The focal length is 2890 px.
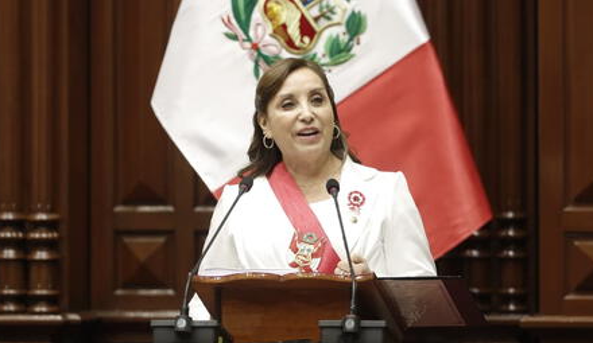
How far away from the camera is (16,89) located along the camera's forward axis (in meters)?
10.6

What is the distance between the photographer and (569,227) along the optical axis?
10171 mm

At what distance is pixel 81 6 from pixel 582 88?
80.2 inches

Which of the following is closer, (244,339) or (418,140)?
(244,339)

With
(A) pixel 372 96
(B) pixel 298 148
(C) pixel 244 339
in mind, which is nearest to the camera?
(C) pixel 244 339

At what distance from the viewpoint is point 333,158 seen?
8.91 metres

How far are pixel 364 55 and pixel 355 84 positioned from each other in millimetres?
112

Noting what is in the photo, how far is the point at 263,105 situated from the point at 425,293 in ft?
5.87

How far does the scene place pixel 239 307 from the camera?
7.35 meters

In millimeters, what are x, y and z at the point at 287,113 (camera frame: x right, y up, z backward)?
(-26, 175, -8718)

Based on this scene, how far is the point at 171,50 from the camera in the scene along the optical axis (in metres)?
10.5

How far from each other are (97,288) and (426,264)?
2.64m

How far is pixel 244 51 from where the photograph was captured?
10497 mm

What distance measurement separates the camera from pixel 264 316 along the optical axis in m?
7.32

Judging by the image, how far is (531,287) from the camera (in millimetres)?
10486

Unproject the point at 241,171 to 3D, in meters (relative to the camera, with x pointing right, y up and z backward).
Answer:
(-0.17, 0.00, -8.87)

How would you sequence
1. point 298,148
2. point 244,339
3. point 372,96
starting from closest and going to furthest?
point 244,339 < point 298,148 < point 372,96

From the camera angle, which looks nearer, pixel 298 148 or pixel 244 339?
pixel 244 339

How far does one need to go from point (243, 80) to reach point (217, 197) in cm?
44

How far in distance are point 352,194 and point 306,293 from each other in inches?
55.7

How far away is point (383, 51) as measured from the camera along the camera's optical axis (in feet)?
33.8

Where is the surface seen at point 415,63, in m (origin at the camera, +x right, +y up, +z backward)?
(0.42, 0.38, -10.17)
